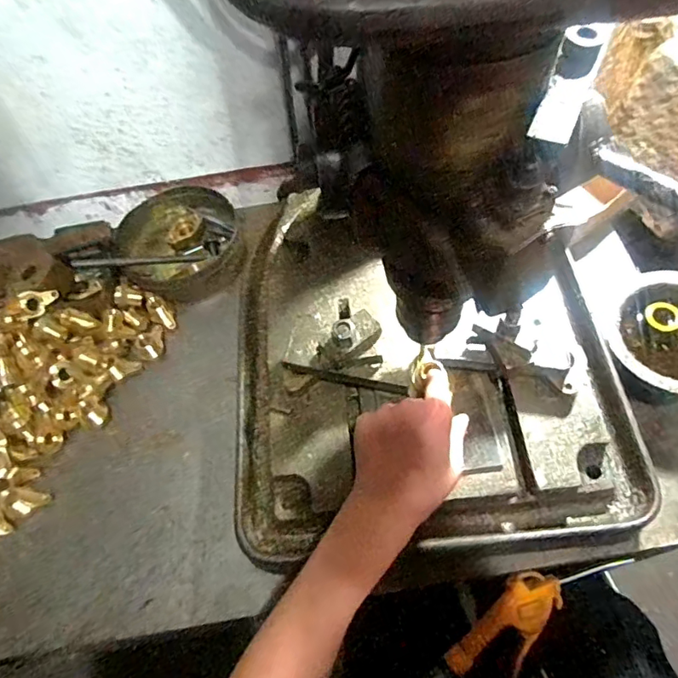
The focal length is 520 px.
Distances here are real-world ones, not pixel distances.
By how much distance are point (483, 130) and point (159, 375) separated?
19.47 inches

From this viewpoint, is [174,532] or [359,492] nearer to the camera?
[359,492]

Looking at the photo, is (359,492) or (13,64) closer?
(359,492)

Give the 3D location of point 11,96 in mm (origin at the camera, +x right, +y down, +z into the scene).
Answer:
(-707, -523, 1113)

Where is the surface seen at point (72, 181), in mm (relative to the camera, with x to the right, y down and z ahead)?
(-673, -397, 1303)

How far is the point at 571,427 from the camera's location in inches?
18.05

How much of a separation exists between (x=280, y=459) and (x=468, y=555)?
21.3 centimetres

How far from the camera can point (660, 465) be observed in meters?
0.51

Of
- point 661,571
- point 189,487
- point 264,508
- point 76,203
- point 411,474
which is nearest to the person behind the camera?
point 411,474

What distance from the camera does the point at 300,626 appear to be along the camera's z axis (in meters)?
0.33

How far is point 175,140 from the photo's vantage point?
123.8cm

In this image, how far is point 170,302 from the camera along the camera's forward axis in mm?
629

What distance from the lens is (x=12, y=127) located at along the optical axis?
119.1 centimetres

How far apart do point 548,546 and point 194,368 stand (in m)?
0.42

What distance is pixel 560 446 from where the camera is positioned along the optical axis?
45.2 centimetres

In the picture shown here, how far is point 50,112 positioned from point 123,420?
90.4 cm

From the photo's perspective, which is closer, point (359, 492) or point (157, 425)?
point (359, 492)

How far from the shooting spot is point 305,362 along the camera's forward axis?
47.7 cm

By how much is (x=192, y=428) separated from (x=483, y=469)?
31.4cm

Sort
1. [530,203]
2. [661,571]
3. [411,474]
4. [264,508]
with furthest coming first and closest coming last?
[661,571], [264,508], [411,474], [530,203]

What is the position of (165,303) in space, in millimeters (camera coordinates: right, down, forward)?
(-211, -43, 626)

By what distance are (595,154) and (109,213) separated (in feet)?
4.52

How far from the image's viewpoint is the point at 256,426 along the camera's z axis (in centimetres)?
53.2
